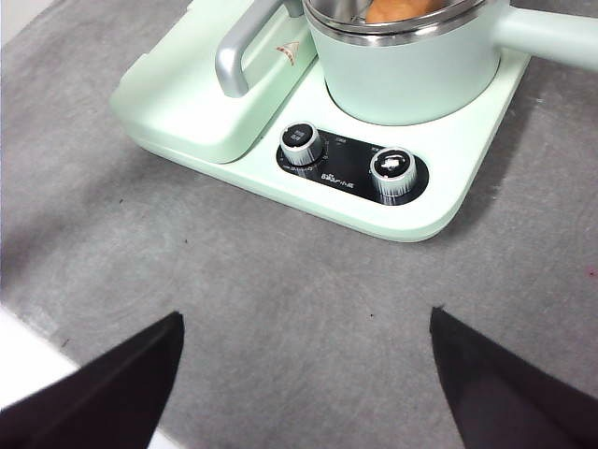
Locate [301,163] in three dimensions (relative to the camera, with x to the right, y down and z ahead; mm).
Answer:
(-4, -50, 351)

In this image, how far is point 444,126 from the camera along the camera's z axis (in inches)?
13.38

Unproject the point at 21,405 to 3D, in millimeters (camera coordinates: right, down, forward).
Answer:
(-51, 33, 76)

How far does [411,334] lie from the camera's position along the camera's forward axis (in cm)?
31.9

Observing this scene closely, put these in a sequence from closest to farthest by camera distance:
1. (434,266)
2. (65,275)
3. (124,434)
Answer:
(124,434) → (434,266) → (65,275)

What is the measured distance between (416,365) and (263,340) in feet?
0.399

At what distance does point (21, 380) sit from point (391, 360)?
0.337 metres

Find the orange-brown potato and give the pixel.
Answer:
[399, 8]

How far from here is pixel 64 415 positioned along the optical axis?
72 mm

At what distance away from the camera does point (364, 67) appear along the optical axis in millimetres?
312

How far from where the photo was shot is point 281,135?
0.357 metres

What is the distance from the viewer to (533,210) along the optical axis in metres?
0.343

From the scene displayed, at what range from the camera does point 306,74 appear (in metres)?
0.413

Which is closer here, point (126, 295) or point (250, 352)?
point (250, 352)

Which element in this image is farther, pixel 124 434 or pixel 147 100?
pixel 147 100

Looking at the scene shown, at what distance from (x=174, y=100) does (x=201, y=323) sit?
0.207 m

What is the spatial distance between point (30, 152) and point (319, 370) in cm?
49.4

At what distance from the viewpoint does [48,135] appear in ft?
1.881
